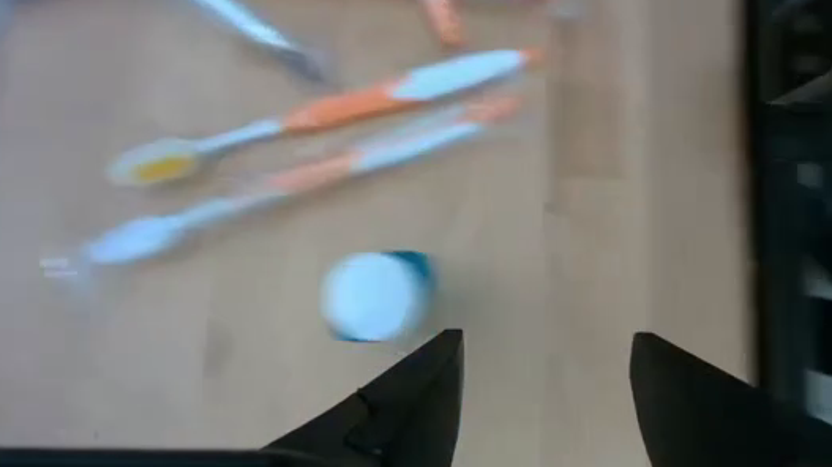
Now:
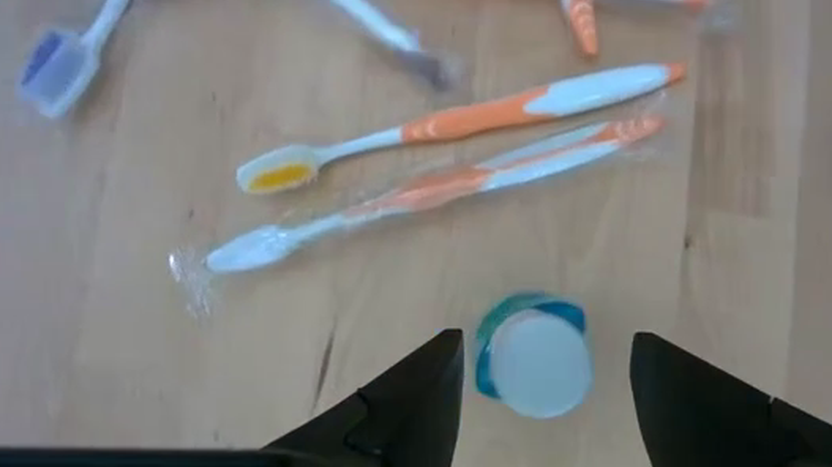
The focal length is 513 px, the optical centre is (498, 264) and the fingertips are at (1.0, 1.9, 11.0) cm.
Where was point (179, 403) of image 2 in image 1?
[65, 396]
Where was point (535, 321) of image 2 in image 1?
[369, 261]
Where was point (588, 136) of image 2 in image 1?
[451, 117]
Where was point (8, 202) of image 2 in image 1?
out of view
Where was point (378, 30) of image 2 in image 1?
[246, 29]
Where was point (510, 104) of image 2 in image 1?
[377, 93]
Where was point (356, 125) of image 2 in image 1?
[230, 119]
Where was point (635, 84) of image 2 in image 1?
[491, 68]
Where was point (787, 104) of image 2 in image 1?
[630, 80]
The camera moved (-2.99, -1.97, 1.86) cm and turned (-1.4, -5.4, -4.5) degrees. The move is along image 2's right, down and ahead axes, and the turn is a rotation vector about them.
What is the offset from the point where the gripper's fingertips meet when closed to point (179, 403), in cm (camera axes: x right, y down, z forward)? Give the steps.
Match in image 1: (65, 396)
Lens distortion: small
Without the rotation = (65, 396) rotated by (1.4, 5.4, 4.5) degrees = (136, 344)
Disparity in y = 344 - 403 = -59 px
Pixels from centre = 344 - 264 = 80 px
Depth = (focal length * move down - pixels from centre * move ahead) / disparity = (513 * (-1.97) - 80 * 1.86) / (-59) = (-1010.61 - 148.8) / (-59) = -1159.41 / (-59) = 19.7 cm
Right of the camera: about -12.4 cm
Down from the camera: about 5.4 cm
From the fingertips = (right, down, depth) - fingertips = (-12.4, 5.4, 19.7) - (1.0, 1.9, 11.0) = (-13.4, 3.5, 8.7) cm
Would closing now pinch that exact spot? no
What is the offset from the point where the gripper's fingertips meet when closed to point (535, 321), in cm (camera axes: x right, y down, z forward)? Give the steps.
Match in image 1: (369, 261)
Lens distortion: small
Without the rotation = (369, 261) rotated by (1.4, 5.4, 4.5) degrees = (420, 241)
Disparity in x = 420 - 535 = -115 px
Pixels from centre = 420 - 498 = -78 px
Depth = (focal length * move right - pixels from centre * move ahead) / disparity = (513 * (-2.99) - (-78) * 1.86) / (-115) = (-1533.87 - (-145.08)) / (-115) = -1388.79 / (-115) = 12.1 cm
Right of the camera = (x - centre x) * depth / focal length = (535 - 498) * 12.1 / 513 = 0.9 cm
Down from the camera = (y - centre y) * depth / focal length = (321 - 264) * 12.1 / 513 = 1.3 cm
From the fingertips = (right, down, depth) - fingertips = (0.9, 1.3, 12.1) - (1.0, 1.9, 11.0) = (-0.1, -0.6, 1.1) cm
Would closing now pinch that exact spot? maybe
